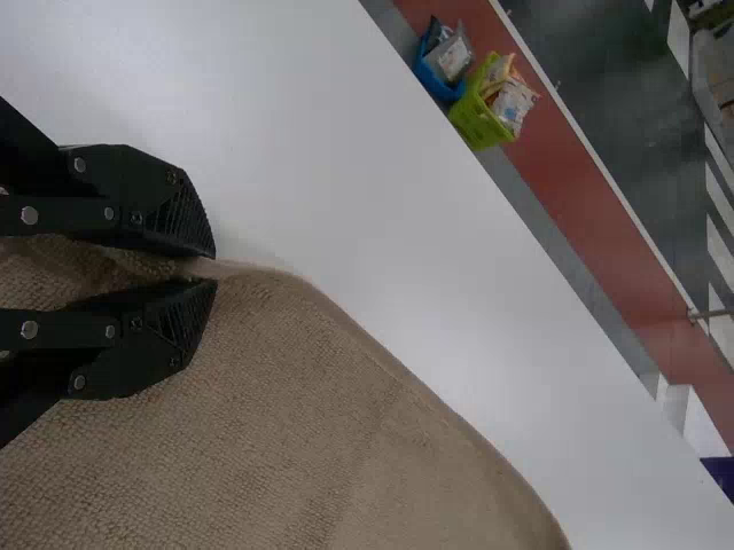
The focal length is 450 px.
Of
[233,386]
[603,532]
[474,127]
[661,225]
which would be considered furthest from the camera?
[661,225]

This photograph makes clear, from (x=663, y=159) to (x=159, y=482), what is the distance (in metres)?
4.475

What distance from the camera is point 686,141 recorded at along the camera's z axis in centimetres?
438.9

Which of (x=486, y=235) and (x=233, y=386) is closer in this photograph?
(x=233, y=386)

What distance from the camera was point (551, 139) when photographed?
2.437 m

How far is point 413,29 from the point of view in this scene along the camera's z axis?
6.179 feet

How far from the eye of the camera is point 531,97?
1.724 m

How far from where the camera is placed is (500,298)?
1.116ft

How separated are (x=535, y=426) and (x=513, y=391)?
33 millimetres

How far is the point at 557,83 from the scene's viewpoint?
273.1 cm

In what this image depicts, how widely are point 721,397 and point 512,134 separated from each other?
2649 millimetres

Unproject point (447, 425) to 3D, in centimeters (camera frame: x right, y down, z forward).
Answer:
(4.9, 9.4, 27.2)

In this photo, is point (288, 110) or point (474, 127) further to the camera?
point (474, 127)

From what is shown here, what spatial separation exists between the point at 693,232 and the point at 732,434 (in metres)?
1.609

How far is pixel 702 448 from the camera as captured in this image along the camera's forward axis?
202.2 centimetres

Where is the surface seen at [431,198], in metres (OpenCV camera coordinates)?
(0.047, -0.051, 0.322)

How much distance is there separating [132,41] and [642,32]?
569.6 cm

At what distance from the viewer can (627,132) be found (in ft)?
10.930

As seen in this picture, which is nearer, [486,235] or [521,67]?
[486,235]

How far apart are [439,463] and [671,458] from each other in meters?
0.326

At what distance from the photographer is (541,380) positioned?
34.6 cm

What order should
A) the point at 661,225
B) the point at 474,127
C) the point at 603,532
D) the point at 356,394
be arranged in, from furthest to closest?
the point at 661,225 → the point at 474,127 → the point at 603,532 → the point at 356,394

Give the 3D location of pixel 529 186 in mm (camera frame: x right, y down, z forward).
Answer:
(772, -400, 2126)
